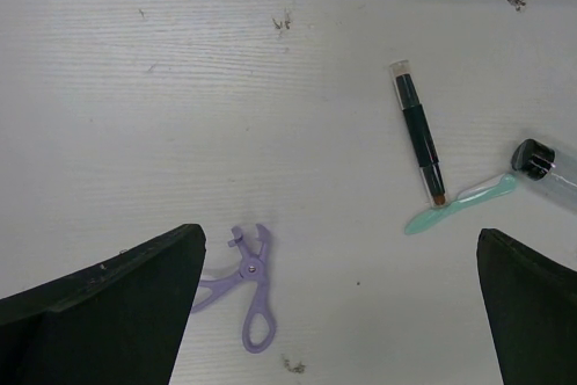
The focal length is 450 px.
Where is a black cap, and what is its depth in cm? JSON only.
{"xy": [533, 159], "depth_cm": 35.9}
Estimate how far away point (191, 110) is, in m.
0.339
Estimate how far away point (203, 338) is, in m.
0.348
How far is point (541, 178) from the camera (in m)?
0.367
